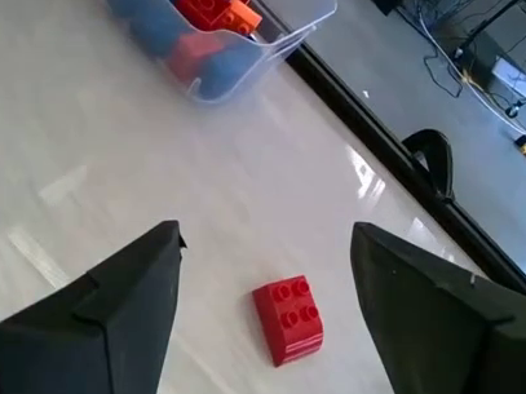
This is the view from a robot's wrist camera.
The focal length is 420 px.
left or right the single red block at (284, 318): Right.
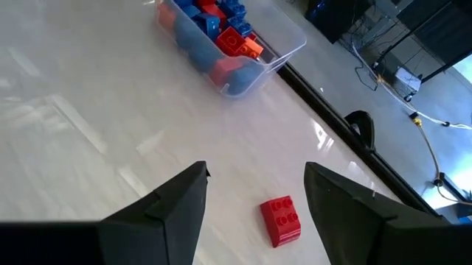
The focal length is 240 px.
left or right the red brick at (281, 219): Right.
